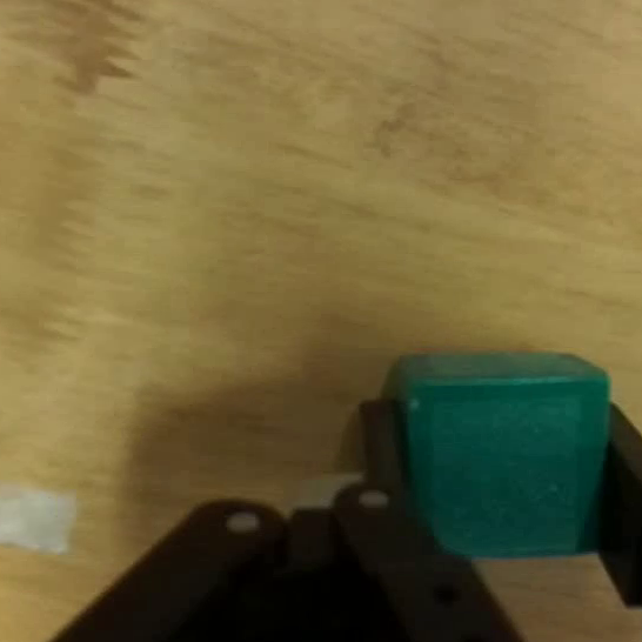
1. how wide the green block is (metres)? Number only.
0.035
